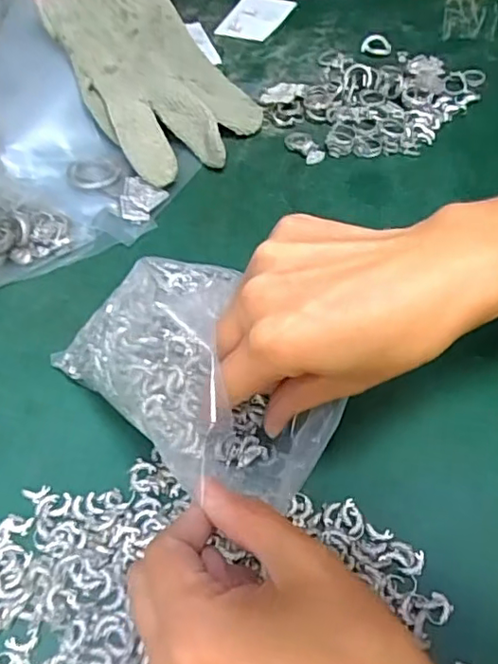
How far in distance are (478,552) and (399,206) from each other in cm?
24.8

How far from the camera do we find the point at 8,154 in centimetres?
44.7

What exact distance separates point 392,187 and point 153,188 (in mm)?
174

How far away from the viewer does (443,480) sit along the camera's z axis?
0.991 ft

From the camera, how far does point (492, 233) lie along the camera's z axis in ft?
0.74

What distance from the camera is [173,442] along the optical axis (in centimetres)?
28.7

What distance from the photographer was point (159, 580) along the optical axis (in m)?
0.19

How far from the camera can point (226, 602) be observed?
0.565ft

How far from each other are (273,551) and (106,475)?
0.15m

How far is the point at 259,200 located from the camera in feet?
1.43

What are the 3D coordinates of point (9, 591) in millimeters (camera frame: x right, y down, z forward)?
(-114, 124, 285)

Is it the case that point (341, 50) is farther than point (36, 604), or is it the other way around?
point (341, 50)

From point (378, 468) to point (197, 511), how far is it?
0.12 m

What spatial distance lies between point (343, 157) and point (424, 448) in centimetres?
24.3

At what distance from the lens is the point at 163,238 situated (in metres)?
0.41

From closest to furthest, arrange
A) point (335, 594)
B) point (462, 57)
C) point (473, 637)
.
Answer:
point (335, 594) → point (473, 637) → point (462, 57)

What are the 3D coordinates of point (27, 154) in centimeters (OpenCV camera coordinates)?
(-16.1, -12.9, 45.1)

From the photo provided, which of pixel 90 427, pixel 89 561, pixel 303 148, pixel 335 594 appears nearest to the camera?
pixel 335 594

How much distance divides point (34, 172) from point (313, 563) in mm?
370

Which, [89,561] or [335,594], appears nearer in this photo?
[335,594]

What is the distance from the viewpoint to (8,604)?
282 mm

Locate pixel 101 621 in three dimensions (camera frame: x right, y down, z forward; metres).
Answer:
(-0.067, 0.134, 0.271)
